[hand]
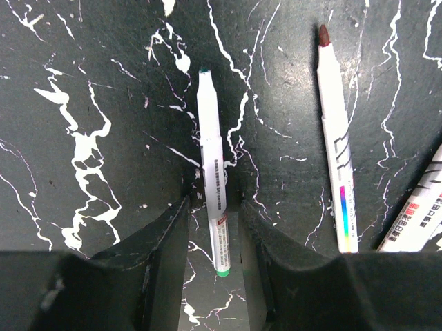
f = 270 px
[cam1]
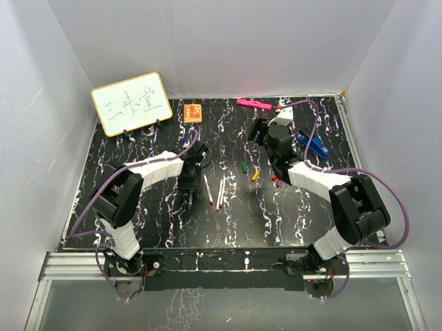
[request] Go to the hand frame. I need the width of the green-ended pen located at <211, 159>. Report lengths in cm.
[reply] 1.0 cm
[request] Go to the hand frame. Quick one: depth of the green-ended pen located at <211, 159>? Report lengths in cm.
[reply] 12.2 cm
